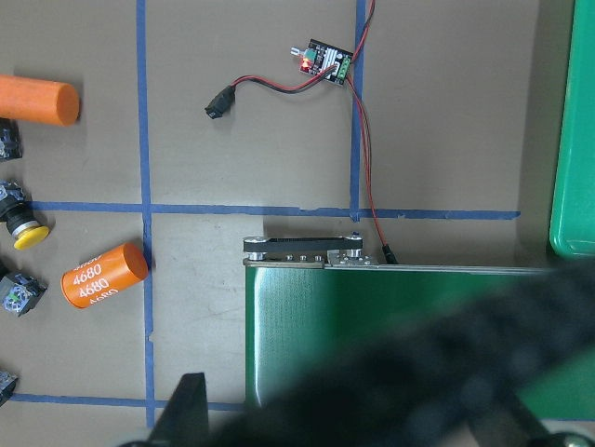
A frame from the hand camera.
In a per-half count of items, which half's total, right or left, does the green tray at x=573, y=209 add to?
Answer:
Right.
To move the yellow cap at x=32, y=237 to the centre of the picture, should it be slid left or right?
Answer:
Right.
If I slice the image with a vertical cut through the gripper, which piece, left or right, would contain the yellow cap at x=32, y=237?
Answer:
Left.
